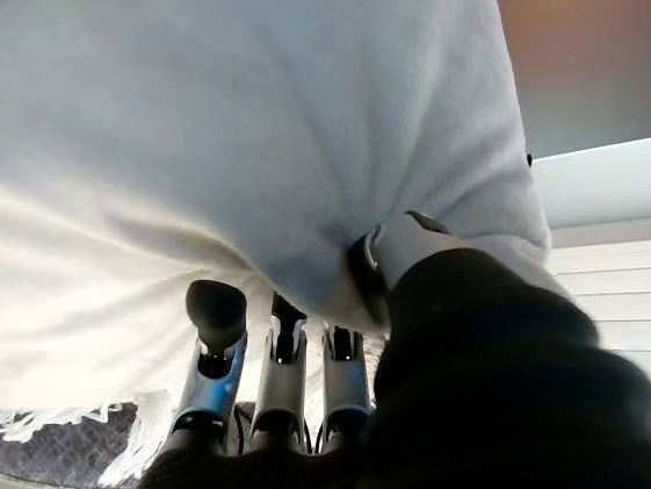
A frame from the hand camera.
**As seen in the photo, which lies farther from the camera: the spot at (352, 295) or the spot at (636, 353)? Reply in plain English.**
Ranking the spot at (352, 295) and the spot at (636, 353) by depth, the farther comes out as the spot at (636, 353).

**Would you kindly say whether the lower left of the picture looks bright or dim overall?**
Bright, almost washed out

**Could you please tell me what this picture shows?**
A robotic hand with grey and black fingers is pinching a large, pale cloth with a fringed edge.

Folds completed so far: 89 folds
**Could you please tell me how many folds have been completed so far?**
So far, 89 folds have been completed.

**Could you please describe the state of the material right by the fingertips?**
Gathered into creases

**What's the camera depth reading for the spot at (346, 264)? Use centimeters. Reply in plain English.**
Relative to the camera, the spot at (346, 264) sits at a depth of 11.1 cm.

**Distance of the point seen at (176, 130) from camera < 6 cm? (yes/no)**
no

